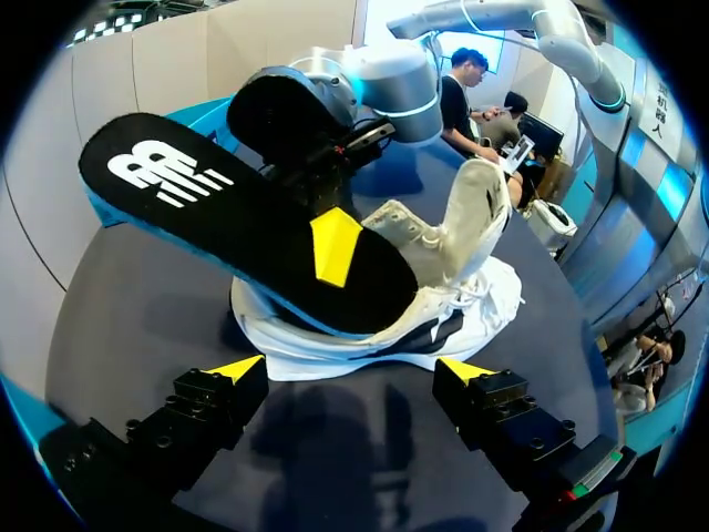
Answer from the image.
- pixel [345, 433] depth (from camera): 0.164 meters
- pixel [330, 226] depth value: 0.123 meters
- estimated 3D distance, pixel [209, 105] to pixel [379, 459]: 0.815 meters
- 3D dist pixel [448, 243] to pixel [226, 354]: 0.223 meters
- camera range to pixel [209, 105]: 0.446 meters
